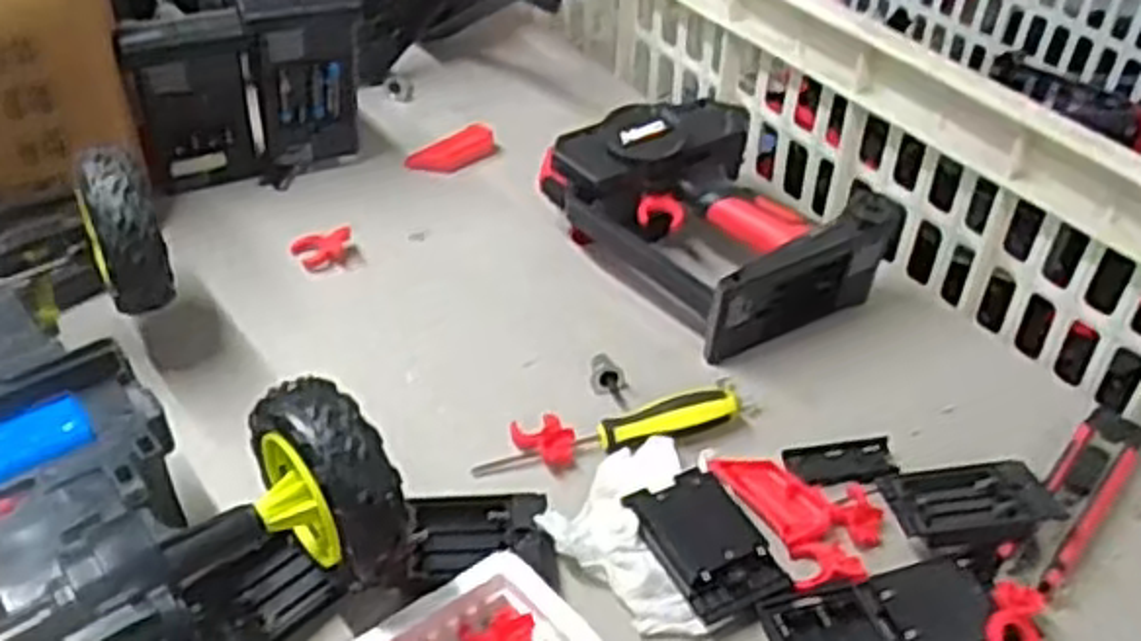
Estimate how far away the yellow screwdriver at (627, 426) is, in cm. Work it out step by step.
Edges: (475, 466), (745, 410)
Real span parallel to the image plane ≈ 15.4 cm
Span in the image = √((745 - 475)² + (466 - 410)²) = 276 px
Focal length ≈ 1090 px
Depth = focal length × real span / span in the image = 1090 × 15.4 / 276 = 60.8 cm
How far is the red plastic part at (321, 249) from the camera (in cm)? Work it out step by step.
Edges: (290, 253), (351, 239)
Real span parallel to the image plane ≈ 4.2 cm
Span in the image = √((351 - 290)² + (253 - 239)²) = 63 px
Depth = focal length × real span / span in the image = 1090 × 4.2 / 63 = 72.7 cm
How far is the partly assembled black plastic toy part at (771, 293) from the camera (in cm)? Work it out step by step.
Edges: (561, 134), (844, 307)
Real span parallel to the image plane ≈ 21.5 cm
Span in the image = √((844 - 561)² + (307 - 134)²) = 332 px
Depth = focal length × real span / span in the image = 1090 × 21.5 / 332 = 70.6 cm
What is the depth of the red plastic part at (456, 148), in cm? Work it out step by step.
Edges: (408, 168), (492, 128)
Real span parallel to the image plane ≈ 6.9 cm
Span in the image = √((492 - 408)² + (168 - 128)²) = 93 px
Depth = focal length × real span / span in the image = 1090 × 6.9 / 93 = 80.9 cm
